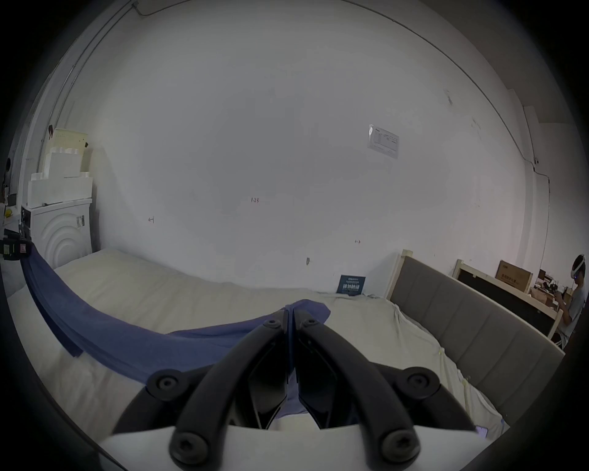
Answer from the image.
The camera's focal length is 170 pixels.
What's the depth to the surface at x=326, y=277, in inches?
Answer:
39.7 inches.
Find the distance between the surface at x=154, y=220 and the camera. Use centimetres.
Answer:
82.6 centimetres.
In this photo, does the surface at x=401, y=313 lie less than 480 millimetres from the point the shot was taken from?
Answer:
No.
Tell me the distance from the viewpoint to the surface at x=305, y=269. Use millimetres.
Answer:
982 millimetres.
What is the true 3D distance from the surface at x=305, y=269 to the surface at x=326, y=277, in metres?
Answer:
0.139 metres.
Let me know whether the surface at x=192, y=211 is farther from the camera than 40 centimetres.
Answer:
Yes.
